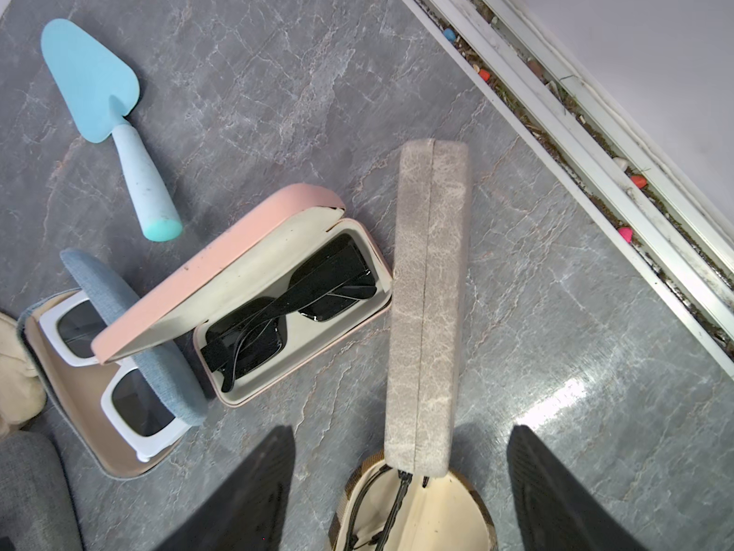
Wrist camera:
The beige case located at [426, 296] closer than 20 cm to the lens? yes
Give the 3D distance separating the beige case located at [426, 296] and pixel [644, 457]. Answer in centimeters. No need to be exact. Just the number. 18
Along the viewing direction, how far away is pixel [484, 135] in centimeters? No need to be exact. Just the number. 20
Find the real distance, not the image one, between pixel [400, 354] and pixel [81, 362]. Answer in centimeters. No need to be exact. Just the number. 26
